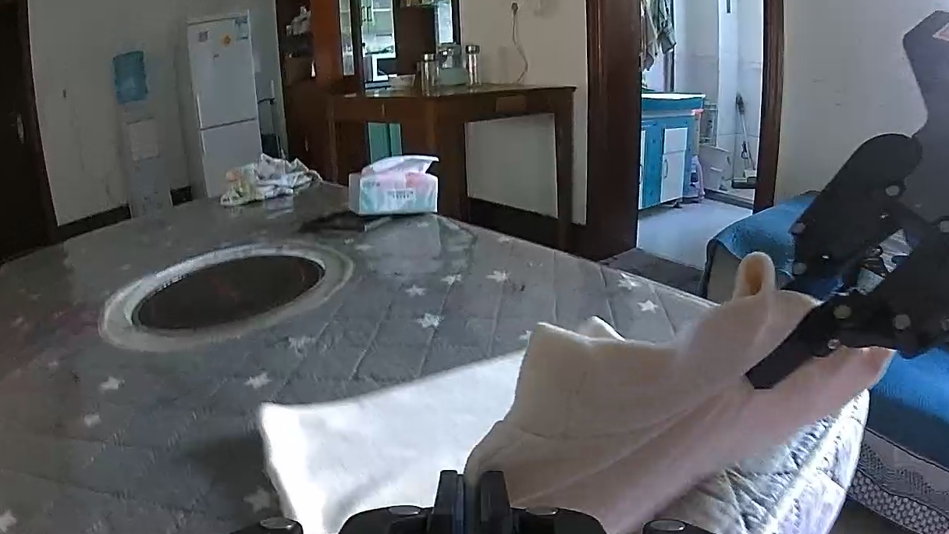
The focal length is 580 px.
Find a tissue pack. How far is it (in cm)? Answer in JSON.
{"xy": [399, 184], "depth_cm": 81.5}
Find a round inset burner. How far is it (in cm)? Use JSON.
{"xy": [247, 286], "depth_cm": 64.7}
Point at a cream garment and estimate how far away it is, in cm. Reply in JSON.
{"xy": [612, 428], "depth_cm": 18.3}
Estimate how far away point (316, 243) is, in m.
0.766
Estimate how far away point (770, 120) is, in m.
1.679
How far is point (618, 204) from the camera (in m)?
2.504
